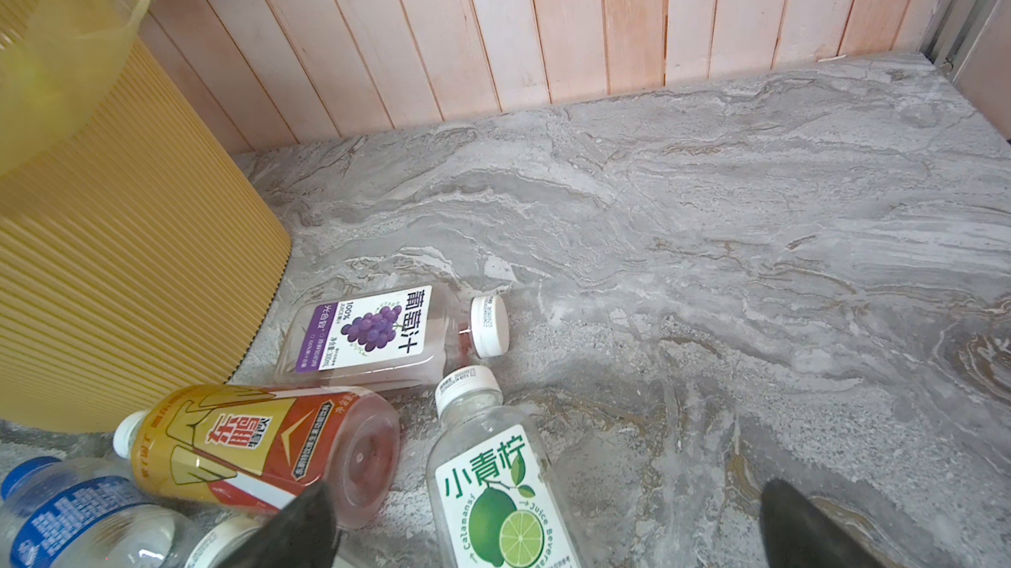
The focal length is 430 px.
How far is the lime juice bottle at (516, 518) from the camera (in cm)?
20.5
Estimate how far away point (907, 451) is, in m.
0.23
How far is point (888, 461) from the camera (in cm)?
23.0
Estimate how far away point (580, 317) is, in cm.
31.8
